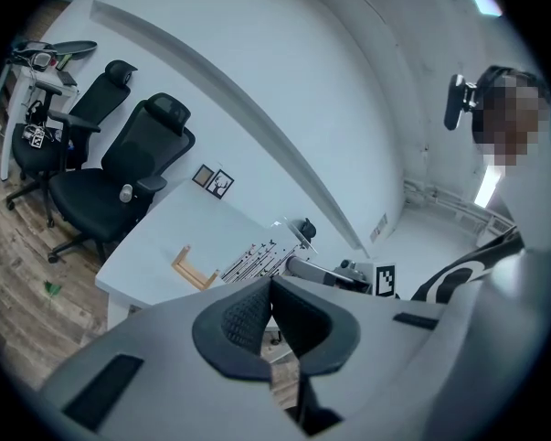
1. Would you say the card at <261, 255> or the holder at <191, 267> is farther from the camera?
The holder
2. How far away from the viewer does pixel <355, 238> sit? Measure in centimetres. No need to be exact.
206cm
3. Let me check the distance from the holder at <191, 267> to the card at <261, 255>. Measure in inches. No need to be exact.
8in
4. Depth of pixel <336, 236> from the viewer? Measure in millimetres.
1898mm
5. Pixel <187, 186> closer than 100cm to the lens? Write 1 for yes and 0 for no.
1
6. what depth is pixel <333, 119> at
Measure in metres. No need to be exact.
1.02m
